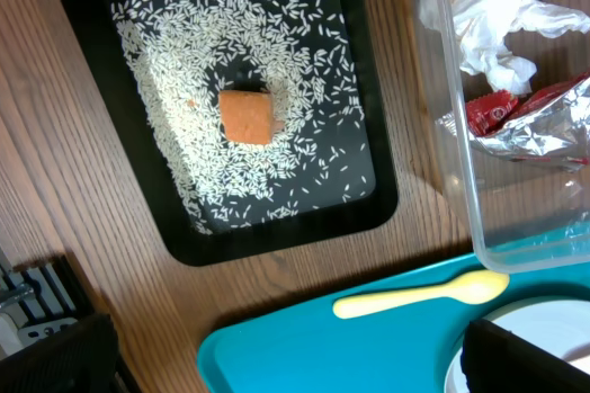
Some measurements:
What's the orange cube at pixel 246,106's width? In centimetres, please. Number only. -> 3.8
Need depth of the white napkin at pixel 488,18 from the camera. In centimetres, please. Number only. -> 22.1
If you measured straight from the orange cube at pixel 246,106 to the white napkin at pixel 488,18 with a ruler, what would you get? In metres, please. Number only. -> 0.164
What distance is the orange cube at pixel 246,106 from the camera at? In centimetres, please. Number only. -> 26.4
